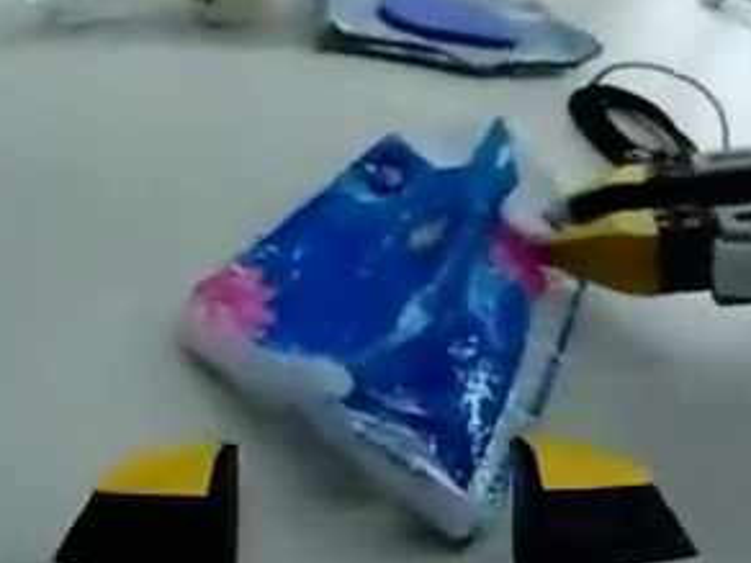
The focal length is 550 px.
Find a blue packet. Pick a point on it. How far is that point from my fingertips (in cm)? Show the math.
Where the fingertips would meet: at (347, 424), depth: about 12.4 cm
Blue packet: at (397, 314), depth: about 16.1 cm
Forward = object depth - fingertip depth = 16.1 - 12.4 = 3.7 cm
Right of the fingertips: about 1.4 cm
Down from the fingertips: about -2.0 cm
Straight-line distance = sqrt(forward^2 + right^2 + down^2) = sqrt(3.7^2 + 1.4^2 + (-2.0)^2) = 4.4 cm
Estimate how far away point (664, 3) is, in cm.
72.9
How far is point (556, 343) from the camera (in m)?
0.19
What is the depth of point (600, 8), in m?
0.55
